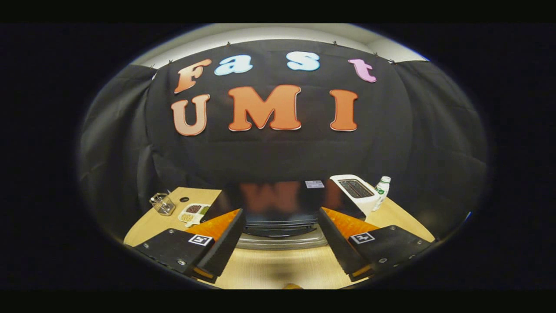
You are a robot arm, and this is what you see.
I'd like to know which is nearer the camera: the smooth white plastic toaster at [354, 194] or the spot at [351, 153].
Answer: smooth white plastic toaster at [354, 194]
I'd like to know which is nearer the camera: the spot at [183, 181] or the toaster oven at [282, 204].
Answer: toaster oven at [282, 204]
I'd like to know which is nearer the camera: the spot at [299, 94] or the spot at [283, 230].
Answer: spot at [283, 230]
